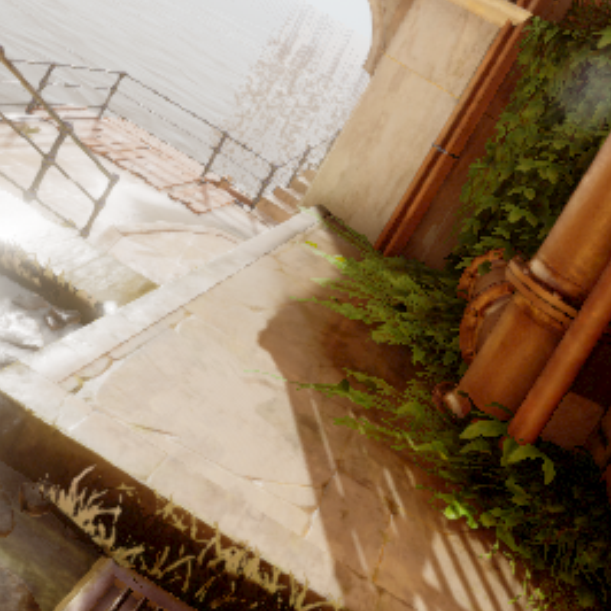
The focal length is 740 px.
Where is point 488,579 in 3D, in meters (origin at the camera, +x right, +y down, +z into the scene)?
(0.76, 1.06, 3.17)

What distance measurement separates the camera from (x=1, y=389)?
9.16 feet

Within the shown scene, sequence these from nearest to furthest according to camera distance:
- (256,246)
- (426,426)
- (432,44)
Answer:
1. (426,426)
2. (256,246)
3. (432,44)

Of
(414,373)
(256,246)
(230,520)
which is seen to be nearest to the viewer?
(230,520)

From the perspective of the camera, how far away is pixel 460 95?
615 centimetres

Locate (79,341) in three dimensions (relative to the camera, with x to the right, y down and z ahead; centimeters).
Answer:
(-86, 10, 324)

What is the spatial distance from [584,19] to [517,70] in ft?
2.41

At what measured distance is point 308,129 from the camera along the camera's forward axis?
70.5 meters

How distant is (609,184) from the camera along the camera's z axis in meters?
3.73

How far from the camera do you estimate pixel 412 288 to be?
5731 mm

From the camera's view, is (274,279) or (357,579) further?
(274,279)

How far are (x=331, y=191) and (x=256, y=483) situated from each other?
4331 mm

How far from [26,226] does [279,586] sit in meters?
2.34

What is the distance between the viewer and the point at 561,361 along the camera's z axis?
12.3 feet

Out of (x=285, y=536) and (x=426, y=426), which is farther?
(x=426, y=426)

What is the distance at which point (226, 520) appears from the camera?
2.76 m

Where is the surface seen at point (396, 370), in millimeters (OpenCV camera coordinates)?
(563, 356, 4517)

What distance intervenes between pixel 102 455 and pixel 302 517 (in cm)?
74

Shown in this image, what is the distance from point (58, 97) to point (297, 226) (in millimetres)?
37439

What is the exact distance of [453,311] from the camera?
547 centimetres

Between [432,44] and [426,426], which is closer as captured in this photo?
[426,426]

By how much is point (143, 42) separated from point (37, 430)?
69542 mm

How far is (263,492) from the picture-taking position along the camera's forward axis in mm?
2979
